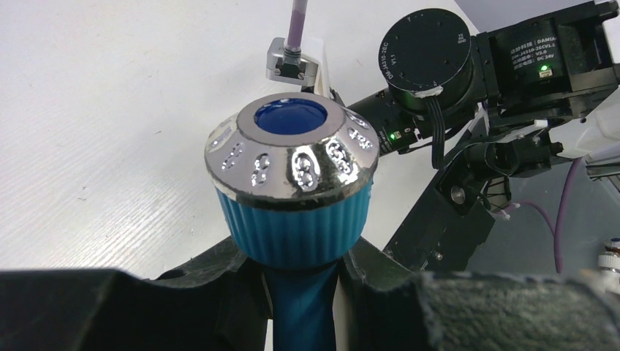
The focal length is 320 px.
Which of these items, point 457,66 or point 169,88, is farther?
point 169,88

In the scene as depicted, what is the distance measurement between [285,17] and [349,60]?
0.113 metres

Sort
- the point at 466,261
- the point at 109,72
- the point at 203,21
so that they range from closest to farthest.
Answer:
the point at 109,72 < the point at 203,21 < the point at 466,261

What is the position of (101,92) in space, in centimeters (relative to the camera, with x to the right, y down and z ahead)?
(-23.0, -9.4, 34.0)

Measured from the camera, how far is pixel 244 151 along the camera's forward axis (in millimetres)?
72

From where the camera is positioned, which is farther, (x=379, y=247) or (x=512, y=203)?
(x=512, y=203)

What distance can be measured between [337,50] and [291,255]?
1.499 ft

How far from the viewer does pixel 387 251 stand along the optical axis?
43.6 centimetres

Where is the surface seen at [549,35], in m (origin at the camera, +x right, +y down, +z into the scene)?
(0.166, -0.101, 0.221)

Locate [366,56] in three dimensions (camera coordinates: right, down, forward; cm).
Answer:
(8.3, -19.4, 50.1)

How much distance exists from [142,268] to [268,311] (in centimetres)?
26.5

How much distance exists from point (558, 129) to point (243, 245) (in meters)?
0.446

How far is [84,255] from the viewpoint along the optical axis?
0.302m

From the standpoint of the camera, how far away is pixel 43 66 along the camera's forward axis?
0.324 m

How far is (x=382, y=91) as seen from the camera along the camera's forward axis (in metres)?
0.279

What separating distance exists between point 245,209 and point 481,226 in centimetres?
53.2

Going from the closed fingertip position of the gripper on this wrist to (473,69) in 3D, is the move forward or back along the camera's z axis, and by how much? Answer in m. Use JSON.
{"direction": "forward", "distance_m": 0.068}

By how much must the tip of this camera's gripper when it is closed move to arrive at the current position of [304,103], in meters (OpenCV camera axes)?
(0.002, -0.037, -0.063)

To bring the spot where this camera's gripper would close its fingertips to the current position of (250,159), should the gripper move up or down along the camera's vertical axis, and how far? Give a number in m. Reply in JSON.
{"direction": "up", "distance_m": 0.021}

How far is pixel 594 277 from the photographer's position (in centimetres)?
60.3

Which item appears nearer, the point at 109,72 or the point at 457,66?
the point at 457,66

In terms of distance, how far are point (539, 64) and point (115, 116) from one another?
1.287 ft

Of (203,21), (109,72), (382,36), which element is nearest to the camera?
(109,72)

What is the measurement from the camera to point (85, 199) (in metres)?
0.312

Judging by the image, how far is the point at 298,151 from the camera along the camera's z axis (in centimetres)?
7.0

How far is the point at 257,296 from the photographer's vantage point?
92 mm

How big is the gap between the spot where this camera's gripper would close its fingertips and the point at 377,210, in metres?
0.313
